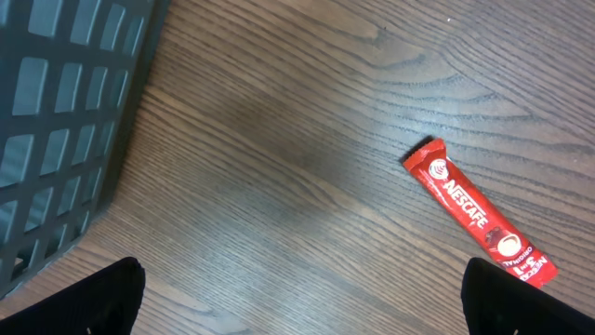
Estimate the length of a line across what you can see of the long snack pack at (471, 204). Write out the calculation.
Real size ≈ 15.0 cm
Edge pixels: (419, 149), (547, 282)
Size in the image = √((547 − 419)² + (282 − 149)²) = 185 px
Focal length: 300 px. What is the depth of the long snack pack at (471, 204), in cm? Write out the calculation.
Distance from the camera = focal length × real size / size in the image = 300 × 15.0 / 185 = 24.3 cm
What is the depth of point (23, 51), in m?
0.122
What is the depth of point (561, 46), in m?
0.217
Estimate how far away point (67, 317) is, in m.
0.063
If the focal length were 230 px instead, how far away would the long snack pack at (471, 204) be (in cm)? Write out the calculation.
Distance from the camera = focal length × real size / size in the image = 230 × 15.0 / 185 = 18.6 cm
